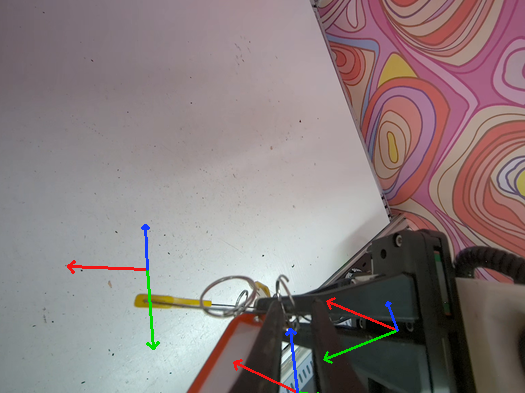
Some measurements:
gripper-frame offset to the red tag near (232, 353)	0.025 m left, 0.011 m down, 0.006 m back
